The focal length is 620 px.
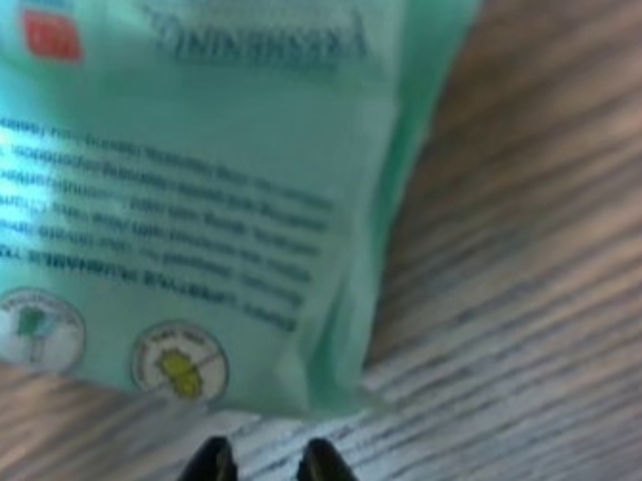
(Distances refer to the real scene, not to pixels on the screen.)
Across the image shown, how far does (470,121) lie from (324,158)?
0.025m

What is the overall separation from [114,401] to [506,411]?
6.9 cm

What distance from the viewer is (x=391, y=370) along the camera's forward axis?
0.354 feet

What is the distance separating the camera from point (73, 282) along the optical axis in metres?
0.085

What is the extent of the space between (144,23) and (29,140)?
0.073 feet

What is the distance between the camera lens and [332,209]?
8.8 centimetres

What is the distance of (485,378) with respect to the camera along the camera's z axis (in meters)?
0.110

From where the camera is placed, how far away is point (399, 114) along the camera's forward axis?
0.286 ft

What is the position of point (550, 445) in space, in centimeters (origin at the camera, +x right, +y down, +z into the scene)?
(4.1, 3.7, 11.4)

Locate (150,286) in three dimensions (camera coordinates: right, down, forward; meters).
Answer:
(-0.024, 0.006, 0.086)

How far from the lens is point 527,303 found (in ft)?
0.347

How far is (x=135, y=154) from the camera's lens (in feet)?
0.269

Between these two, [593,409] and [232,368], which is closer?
[232,368]

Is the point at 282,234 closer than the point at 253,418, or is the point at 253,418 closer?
the point at 282,234

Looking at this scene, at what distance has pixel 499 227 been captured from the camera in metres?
0.101

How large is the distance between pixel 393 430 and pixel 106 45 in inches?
3.11

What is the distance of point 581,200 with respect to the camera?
10.1 centimetres

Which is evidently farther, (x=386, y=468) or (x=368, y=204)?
(x=386, y=468)

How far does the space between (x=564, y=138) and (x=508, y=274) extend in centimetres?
2.3

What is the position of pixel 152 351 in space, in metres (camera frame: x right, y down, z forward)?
(-0.024, 0.016, 0.088)

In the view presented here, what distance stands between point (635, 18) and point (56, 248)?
0.089 metres
